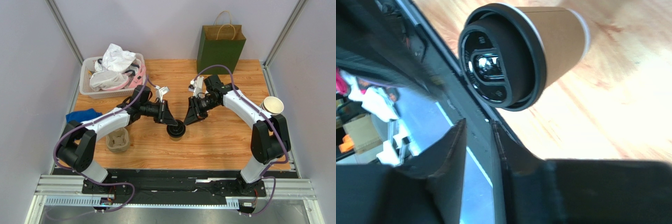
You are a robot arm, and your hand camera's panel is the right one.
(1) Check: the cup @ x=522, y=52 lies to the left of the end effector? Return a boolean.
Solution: False
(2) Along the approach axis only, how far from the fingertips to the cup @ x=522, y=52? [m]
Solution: 0.037 metres.
